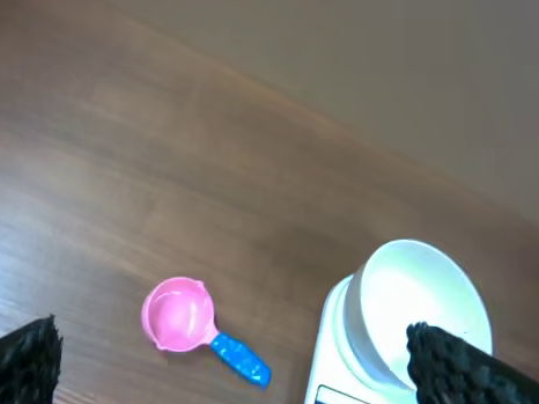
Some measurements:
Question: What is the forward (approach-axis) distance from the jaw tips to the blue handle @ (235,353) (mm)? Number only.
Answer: 217

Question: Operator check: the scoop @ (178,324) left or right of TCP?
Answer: left

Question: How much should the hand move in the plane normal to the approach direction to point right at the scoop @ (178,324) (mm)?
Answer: left by 69, down by 217

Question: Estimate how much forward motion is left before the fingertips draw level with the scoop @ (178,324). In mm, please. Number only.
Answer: 237

